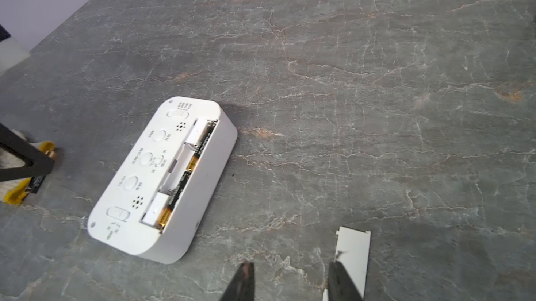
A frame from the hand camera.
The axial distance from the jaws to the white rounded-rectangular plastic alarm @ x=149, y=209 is nine centimetres.
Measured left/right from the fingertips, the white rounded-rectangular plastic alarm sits eleven centimetres to the left.
